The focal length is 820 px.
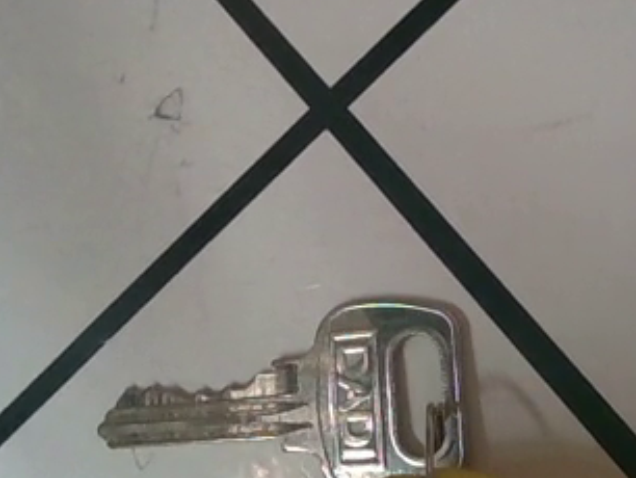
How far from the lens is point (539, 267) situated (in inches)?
3.90

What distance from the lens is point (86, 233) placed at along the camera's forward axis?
0.13 m

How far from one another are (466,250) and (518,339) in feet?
0.04

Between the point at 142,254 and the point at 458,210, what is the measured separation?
0.05 meters

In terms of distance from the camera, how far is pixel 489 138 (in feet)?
0.34

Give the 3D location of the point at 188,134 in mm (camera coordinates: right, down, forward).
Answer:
(-18, -15, 121)

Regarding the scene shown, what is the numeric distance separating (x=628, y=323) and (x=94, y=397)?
0.246 ft

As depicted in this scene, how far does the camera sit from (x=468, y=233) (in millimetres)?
103

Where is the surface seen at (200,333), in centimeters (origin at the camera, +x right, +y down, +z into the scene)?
(-1.6, 1.3, 11.7)

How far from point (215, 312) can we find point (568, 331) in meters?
0.05

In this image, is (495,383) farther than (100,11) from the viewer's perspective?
No

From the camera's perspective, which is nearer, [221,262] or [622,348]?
[622,348]

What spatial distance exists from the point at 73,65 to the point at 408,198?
0.06 m

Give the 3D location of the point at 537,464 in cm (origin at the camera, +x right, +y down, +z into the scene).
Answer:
(2.6, 2.7, 9.6)

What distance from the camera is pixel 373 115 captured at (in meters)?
0.11

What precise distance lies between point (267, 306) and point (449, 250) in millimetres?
26

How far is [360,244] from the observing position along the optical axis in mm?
109

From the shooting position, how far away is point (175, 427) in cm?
11.6

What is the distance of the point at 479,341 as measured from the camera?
3.97 inches

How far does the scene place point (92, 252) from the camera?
125 mm

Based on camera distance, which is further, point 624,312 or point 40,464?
point 40,464
